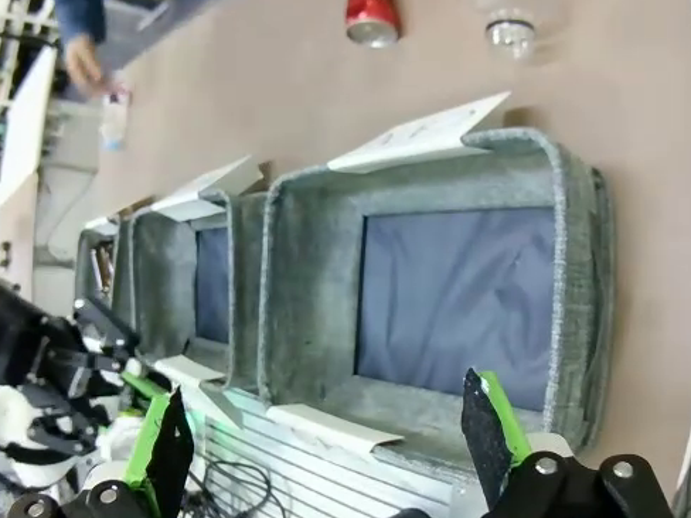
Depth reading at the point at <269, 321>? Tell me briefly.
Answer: Roughly 18.3 inches.
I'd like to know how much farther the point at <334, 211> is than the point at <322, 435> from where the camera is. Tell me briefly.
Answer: It's 3.8 inches farther away.
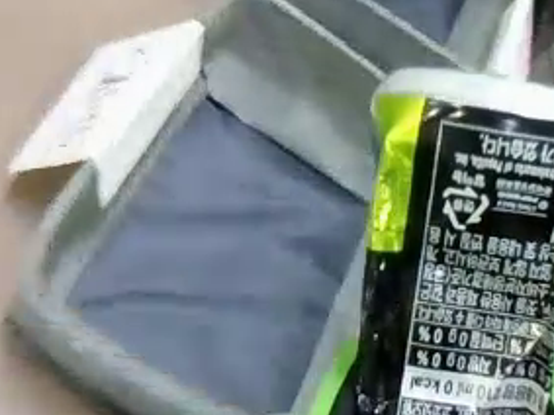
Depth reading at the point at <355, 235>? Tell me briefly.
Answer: Roughly 22.1 inches.
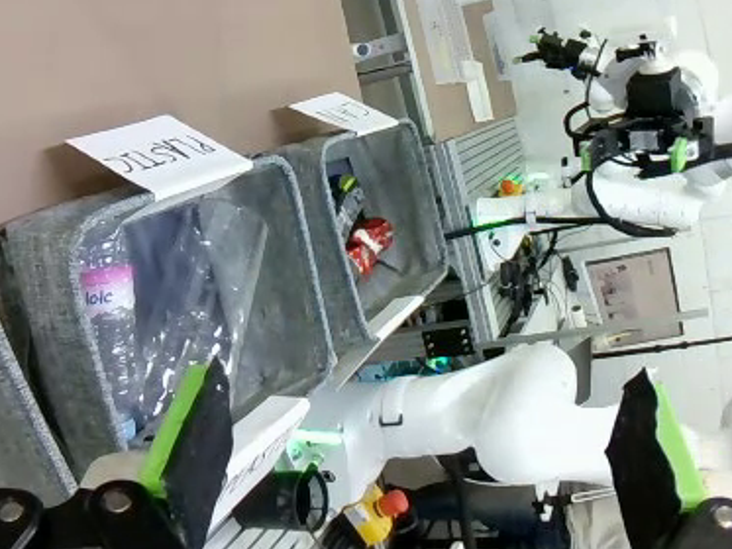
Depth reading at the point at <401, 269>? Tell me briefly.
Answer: Roughly 36.9 inches.
